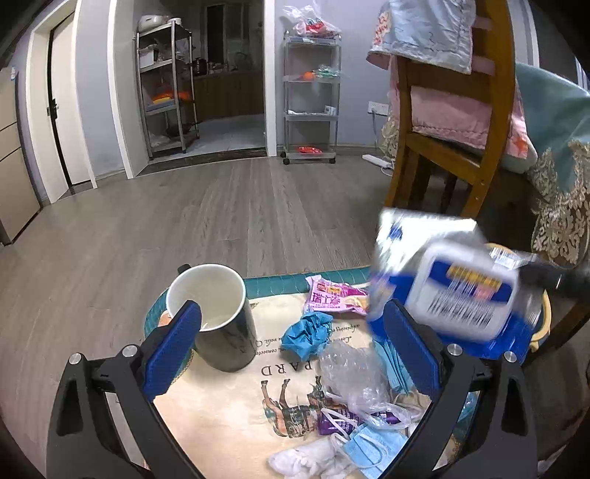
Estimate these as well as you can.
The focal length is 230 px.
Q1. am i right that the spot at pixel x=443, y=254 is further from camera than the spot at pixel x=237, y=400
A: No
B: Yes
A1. A

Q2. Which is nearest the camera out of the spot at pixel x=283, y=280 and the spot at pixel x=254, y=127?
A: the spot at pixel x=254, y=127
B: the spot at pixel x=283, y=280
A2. B

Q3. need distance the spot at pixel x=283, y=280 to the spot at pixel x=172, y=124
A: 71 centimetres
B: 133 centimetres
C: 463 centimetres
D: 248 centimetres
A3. D

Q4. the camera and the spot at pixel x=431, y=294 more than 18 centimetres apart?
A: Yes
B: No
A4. B

